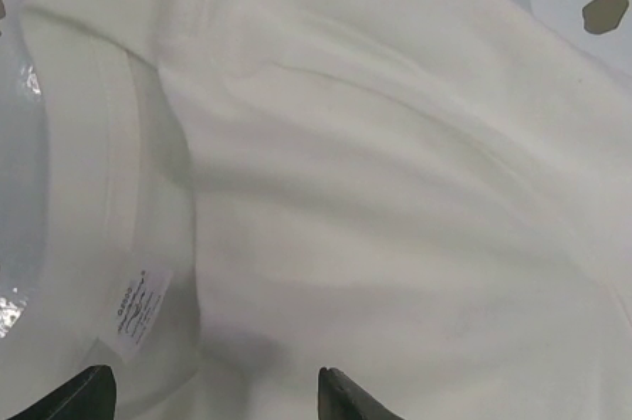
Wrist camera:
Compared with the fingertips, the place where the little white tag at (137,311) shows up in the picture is higher.
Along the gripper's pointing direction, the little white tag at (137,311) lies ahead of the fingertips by 40 mm.
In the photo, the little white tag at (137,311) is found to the left of the gripper.
